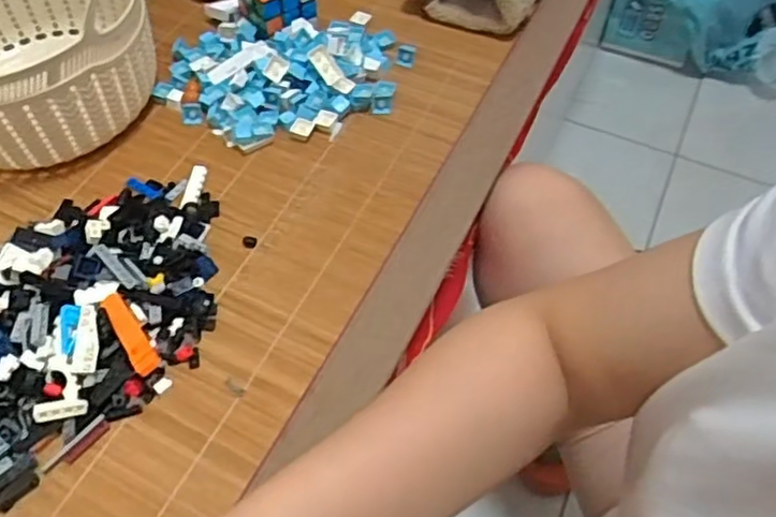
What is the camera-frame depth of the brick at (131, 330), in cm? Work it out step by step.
Opposite edges: (108, 293), (152, 374)
Real span across the line of sight ~ 6.4 cm
Apparent span = sqrt((152 - 108)**2 + (374 - 293)**2) = 92 px
Focal length ~ 690 px
Depth = focal length * real span / apparent span = 690 * 6.4 / 92 = 48.0 cm
